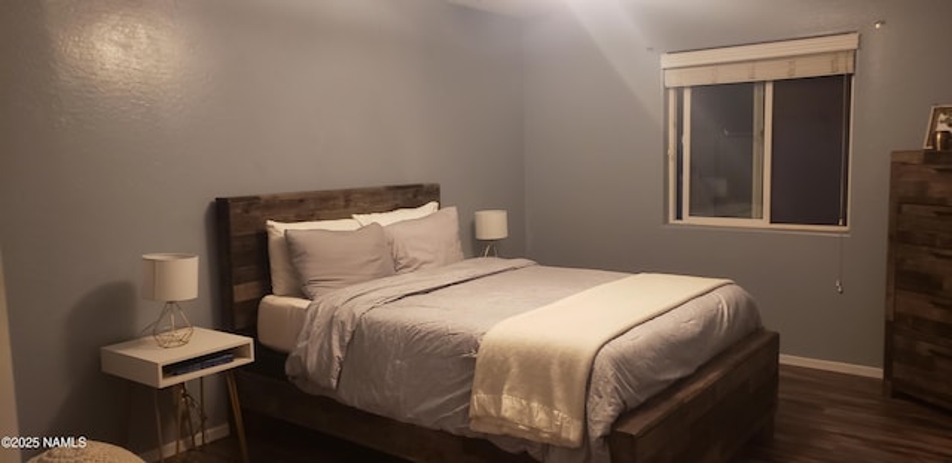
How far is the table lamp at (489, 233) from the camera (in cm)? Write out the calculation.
Edges: (491, 209), (491, 256)
Physical size ≈ 31.1 cm
Size in the image = 256 - 209 = 47 px
Focal length ≈ 770 px
Distance = focal length * physical size / size in the image = 770 * 31.1 / 47 = 509.5 cm
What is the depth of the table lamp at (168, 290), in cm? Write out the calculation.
Edges: (170, 252), (170, 347)
Physical size ≈ 37.7 cm
Size in the image = 347 - 252 = 95 px
Distance = focal length * physical size / size in the image = 770 * 37.7 / 95 = 305.6 cm
